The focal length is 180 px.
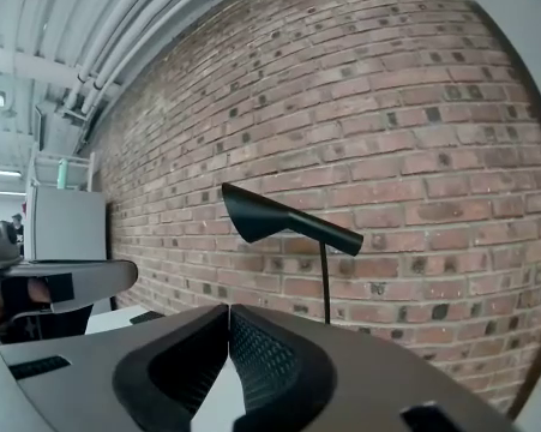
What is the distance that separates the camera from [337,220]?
463mm

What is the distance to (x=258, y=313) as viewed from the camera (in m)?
0.096

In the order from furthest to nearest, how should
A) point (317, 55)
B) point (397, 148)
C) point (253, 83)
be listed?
point (253, 83) → point (317, 55) → point (397, 148)

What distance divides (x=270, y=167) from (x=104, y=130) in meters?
1.900

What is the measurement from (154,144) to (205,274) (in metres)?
0.736

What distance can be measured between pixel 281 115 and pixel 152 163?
2.307 feet

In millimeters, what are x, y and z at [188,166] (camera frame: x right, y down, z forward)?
(-333, -209, 683)

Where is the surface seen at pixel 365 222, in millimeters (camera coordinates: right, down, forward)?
(233, 16, 435)

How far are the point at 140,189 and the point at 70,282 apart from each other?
0.988m

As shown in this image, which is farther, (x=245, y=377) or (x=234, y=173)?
(x=234, y=173)

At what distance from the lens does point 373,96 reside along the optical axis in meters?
0.420

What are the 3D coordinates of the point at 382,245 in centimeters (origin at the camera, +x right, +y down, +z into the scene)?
(27.0, 7.0, 41.7)

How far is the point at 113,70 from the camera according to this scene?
83.0 centimetres

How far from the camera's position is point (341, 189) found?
0.460 metres

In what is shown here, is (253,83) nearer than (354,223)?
No

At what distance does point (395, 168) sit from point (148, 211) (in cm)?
101.9

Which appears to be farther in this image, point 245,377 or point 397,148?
point 397,148

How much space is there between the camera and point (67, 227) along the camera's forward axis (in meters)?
0.708

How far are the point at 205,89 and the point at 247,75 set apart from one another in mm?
216

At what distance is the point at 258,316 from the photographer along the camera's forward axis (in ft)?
0.306

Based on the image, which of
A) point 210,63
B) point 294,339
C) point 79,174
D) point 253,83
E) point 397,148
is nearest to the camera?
point 294,339

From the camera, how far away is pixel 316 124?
0.485 metres

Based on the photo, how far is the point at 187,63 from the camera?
0.727m
